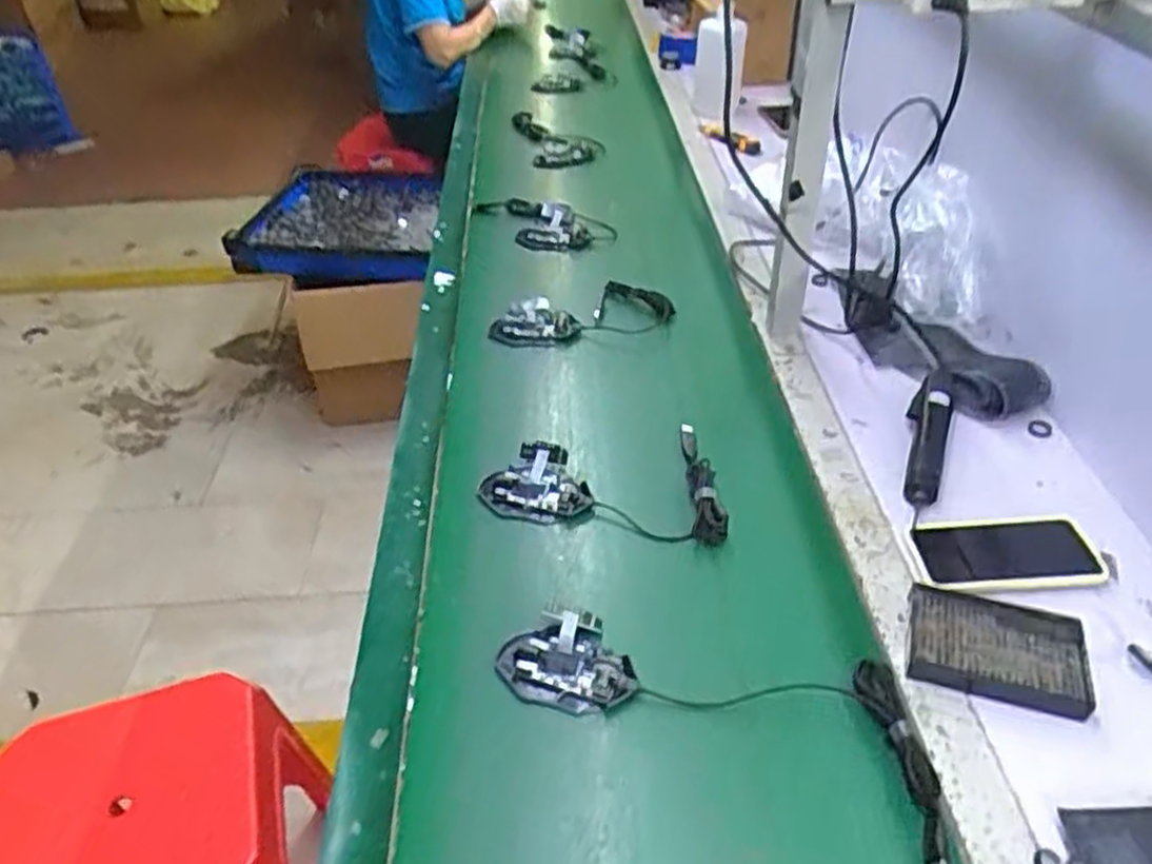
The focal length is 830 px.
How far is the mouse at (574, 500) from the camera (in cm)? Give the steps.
Edges: (476, 494), (728, 514)
Actual size parallel to the image plane ≈ 26.1 cm
Apparent size = √((728 − 476)² + (514 − 494)²) = 253 px
Depth = focal length × actual size / apparent size = 830 × 26.1 / 253 = 85.6 cm
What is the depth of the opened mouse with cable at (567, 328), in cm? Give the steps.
Edges: (487, 332), (673, 302)
Actual size parallel to the image plane ≈ 25.4 cm
Apparent size = √((673 − 487)² + (332 − 302)²) = 188 px
Depth = focal length × actual size / apparent size = 830 × 25.4 / 188 = 112.1 cm
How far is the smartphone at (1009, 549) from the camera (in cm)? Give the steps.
Edges: (916, 558), (1096, 550)
Actual size parallel to the image plane ≈ 16.9 cm
Apparent size = √((1096 − 916)² + (558 − 550)²) = 180 px
Depth = focal length × actual size / apparent size = 830 × 16.9 / 180 = 77.9 cm
